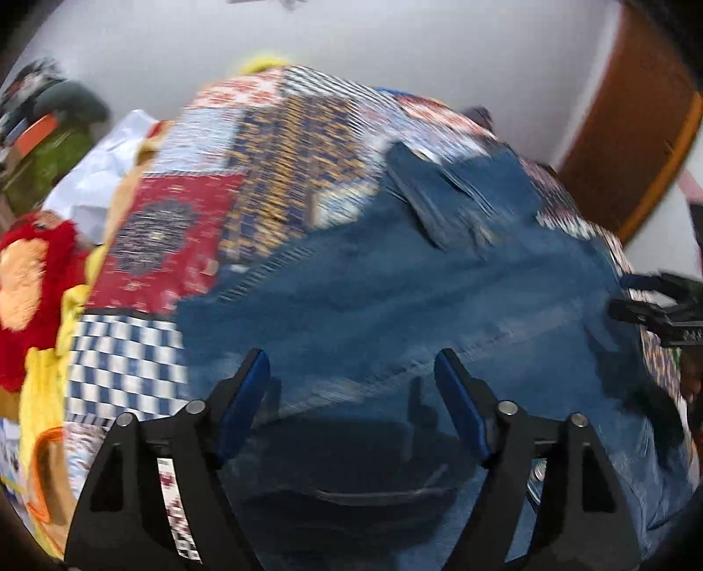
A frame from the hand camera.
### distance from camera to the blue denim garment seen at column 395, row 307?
About 18.0cm

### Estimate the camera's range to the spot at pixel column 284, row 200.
About 25.4cm

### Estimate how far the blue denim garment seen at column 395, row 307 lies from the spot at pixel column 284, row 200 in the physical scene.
About 15.6cm

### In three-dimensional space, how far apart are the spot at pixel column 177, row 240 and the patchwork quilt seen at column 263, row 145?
About 18.7cm

